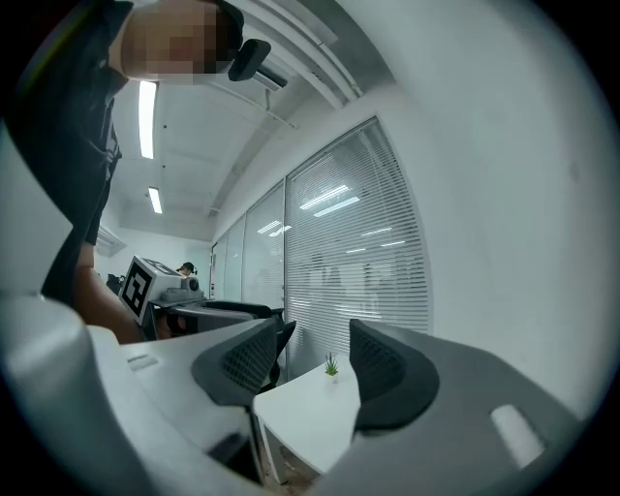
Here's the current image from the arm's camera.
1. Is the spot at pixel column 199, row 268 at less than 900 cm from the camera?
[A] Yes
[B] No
A
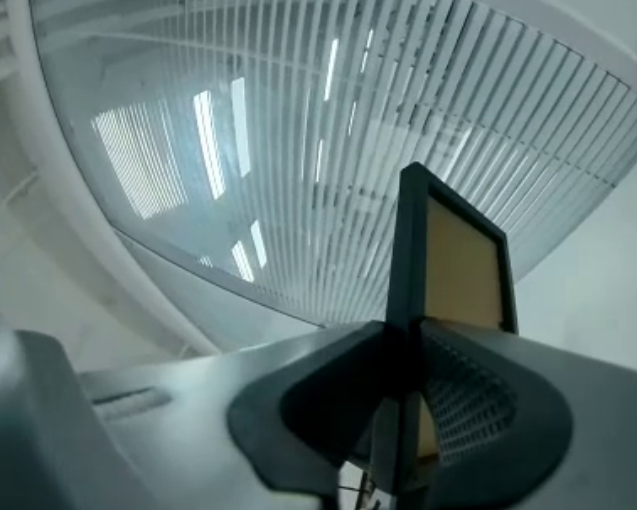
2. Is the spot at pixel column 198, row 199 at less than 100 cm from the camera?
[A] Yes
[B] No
A
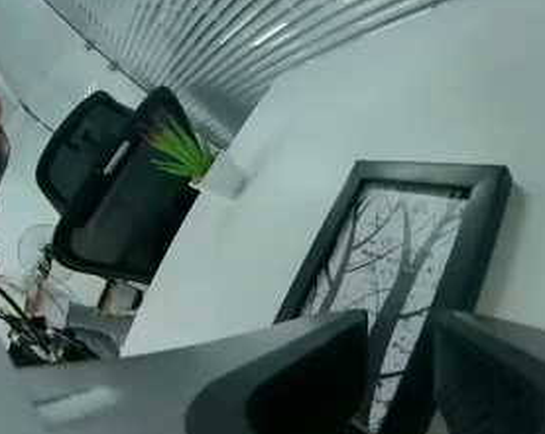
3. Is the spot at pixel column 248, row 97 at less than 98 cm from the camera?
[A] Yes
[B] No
A
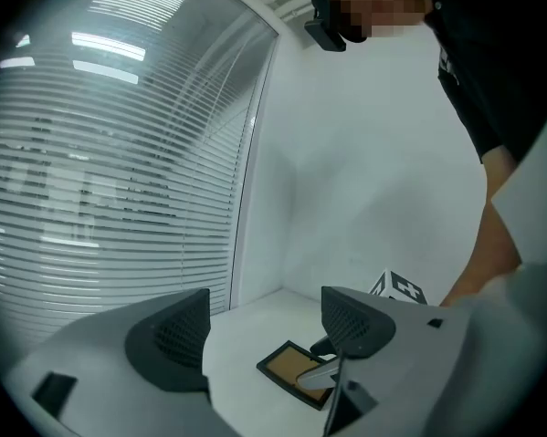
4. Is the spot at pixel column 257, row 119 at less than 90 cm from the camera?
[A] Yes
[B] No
A
